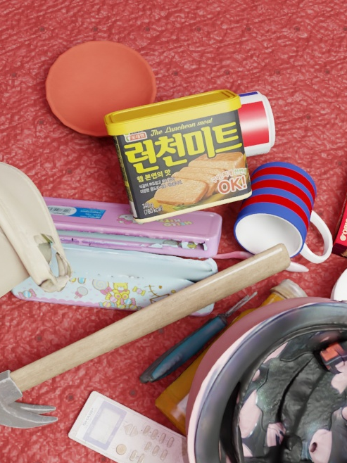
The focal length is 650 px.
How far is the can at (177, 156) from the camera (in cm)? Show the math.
Endpoints: (108, 134), (241, 104)
Physical size ~ 13.7 cm
Size in pixels = sqrt((241 - 108)**2 + (134 - 104)**2) = 136 px
Distance from the camera = focal length * physical size / size in pixels = 650 * 13.7 / 136 = 65.5 cm
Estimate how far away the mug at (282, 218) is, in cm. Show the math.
Endpoints: (290, 163), (291, 257)
Physical size ~ 10.1 cm
Size in pixels = sqrt((291 - 290)**2 + (257 - 163)**2) = 94 px
Distance from the camera = focal length * physical size / size in pixels = 650 * 10.1 / 94 = 69.8 cm
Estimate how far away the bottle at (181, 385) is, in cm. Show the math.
Endpoints: (292, 280), (168, 420)
Physical size ~ 19.0 cm
Size in pixels = sqrt((292 - 168)**2 + (420 - 280)**2) = 187 px
Distance from the camera = focal length * physical size / size in pixels = 650 * 19.0 / 187 = 66.0 cm
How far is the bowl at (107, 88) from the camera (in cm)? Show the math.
Endpoints: (45, 89), (156, 89)
Physical size ~ 12.7 cm
Size in pixels = 156 - 45 = 111 px
Distance from the camera = focal length * physical size / size in pixels = 650 * 12.7 / 111 = 74.4 cm
